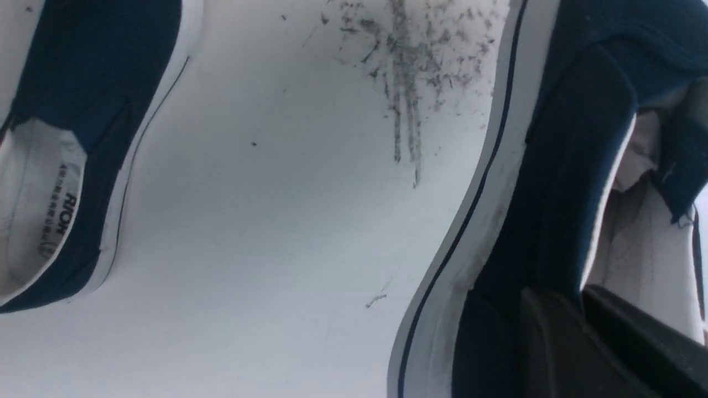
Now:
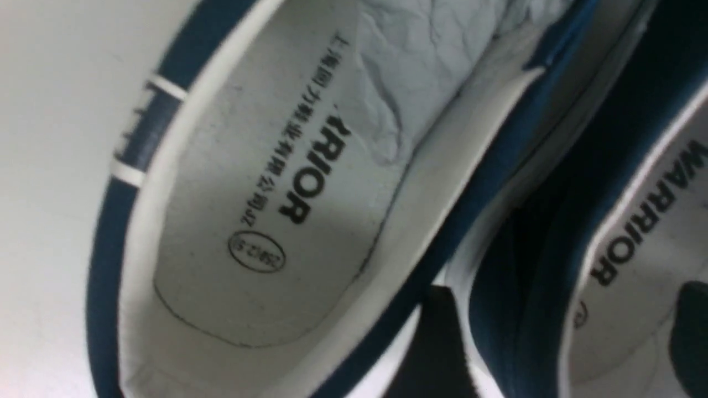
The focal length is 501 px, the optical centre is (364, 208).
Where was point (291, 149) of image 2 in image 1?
[56, 205]
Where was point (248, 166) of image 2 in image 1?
[40, 215]
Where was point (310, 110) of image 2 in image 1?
[60, 188]
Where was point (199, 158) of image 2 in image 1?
[20, 215]
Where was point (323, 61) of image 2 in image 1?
[62, 167]
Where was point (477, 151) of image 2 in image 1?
[81, 189]
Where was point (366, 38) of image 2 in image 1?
[71, 156]
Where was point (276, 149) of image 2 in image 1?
[50, 206]
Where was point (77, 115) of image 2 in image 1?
out of view
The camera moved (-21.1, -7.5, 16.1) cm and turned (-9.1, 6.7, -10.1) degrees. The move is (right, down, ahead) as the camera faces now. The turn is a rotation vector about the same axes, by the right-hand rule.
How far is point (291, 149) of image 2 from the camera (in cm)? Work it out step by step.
Same point in image 1: (56, 205)
Lens distortion: small
Without the rotation = (56, 205) rotated by (9.1, -6.7, 10.1) degrees = (-27, 55)
Shift in x = -27 - 291 = -318 px
Pixels from centre = -27 - 364 = -391 px
Depth = (focal length * move right - pixels from centre * move ahead) / shift = (501 * (-21.1) - (-391) * 16.1) / (-318) = (-10571.1 - (-6295.1)) / (-318) = -4276 / (-318) = 13.4 cm
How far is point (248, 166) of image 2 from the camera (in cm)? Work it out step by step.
Same point in image 1: (40, 215)
Lens distortion: small
Without the rotation = (40, 215) rotated by (9.1, -6.7, 10.1) degrees = (-46, 63)
Shift in x = -46 - 248 = -294 px
Pixels from centre = -46 - 364 = -410 px
Depth = (focal length * move right - pixels from centre * move ahead) / shift = (501 * (-21.1) - (-410) * 16.1) / (-294) = (-10571.1 - (-6601)) / (-294) = -3970.1 / (-294) = 13.5 cm
